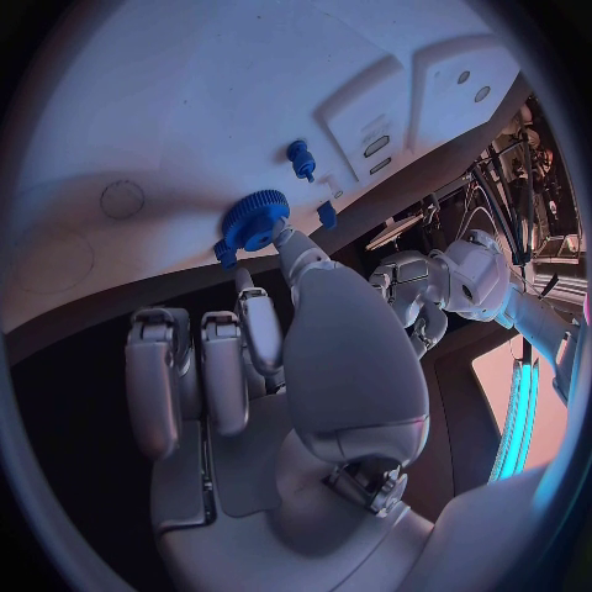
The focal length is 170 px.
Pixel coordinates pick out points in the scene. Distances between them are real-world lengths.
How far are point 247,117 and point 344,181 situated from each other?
12.7 cm

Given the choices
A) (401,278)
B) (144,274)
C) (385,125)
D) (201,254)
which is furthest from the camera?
(401,278)

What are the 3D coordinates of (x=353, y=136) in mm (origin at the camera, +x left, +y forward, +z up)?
(-40, 84, 82)

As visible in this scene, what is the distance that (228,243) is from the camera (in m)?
0.133

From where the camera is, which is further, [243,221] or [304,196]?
[304,196]

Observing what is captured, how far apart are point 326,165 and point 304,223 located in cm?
10.1

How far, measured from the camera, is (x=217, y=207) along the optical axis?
10.4 centimetres

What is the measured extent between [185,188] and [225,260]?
0.078 m

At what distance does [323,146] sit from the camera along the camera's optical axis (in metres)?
0.096

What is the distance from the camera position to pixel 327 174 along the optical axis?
0.131m

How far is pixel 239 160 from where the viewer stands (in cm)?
7.9

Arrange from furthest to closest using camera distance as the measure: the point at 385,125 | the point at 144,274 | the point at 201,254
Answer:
the point at 201,254 → the point at 144,274 → the point at 385,125

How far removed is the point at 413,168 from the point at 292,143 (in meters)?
0.227

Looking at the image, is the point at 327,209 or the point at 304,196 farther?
the point at 327,209

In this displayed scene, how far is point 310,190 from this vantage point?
14.5cm

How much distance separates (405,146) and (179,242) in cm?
21.5

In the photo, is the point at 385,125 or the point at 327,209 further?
the point at 327,209

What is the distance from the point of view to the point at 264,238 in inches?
5.63

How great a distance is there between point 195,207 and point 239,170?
0.035 meters

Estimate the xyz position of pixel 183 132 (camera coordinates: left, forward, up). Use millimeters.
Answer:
(45, 47, 54)

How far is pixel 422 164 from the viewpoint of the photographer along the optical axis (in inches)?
7.06

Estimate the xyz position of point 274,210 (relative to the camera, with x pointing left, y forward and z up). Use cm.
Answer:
(1.3, 12.3, 5.4)

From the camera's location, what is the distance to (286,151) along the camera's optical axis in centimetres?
8.8
